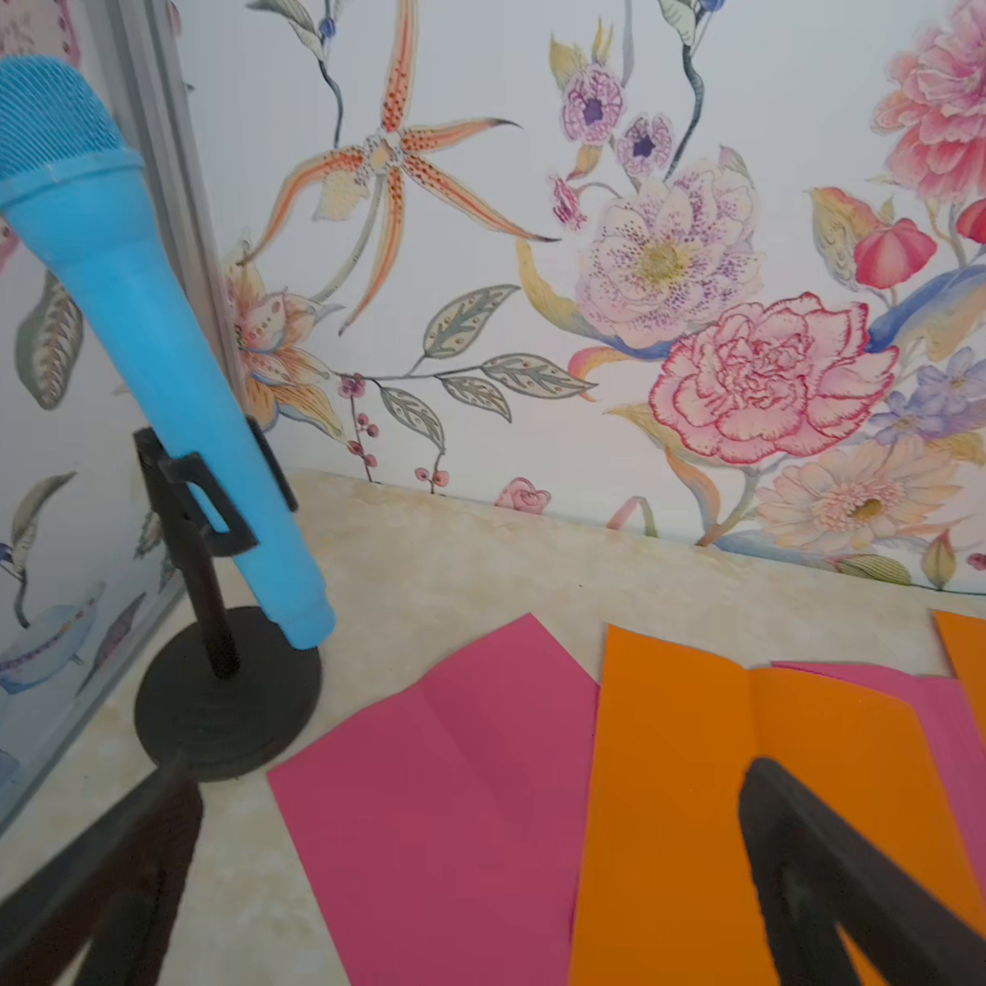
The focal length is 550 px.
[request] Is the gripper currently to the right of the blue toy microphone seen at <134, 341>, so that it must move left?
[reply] Yes.
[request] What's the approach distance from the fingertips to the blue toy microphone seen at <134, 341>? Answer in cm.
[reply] Close to 14.4 cm.
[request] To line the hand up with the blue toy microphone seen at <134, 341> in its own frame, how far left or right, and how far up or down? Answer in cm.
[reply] It's 12.6 cm left and 3.8 cm up.
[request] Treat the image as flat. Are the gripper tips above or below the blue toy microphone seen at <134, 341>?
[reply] The gripper tips appear below the blue toy microphone seen at <134, 341> in the image.
